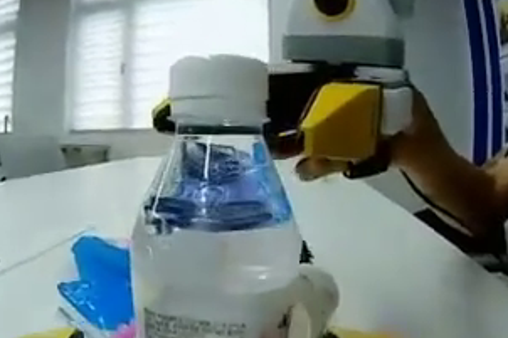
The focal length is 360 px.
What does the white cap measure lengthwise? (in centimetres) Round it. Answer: Approximately 3 cm.
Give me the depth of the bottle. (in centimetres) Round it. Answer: Approximately 9 cm.
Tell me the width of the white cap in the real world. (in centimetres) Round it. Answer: Approximately 2 cm.
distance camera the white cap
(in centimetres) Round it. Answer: Approximately 10 cm.
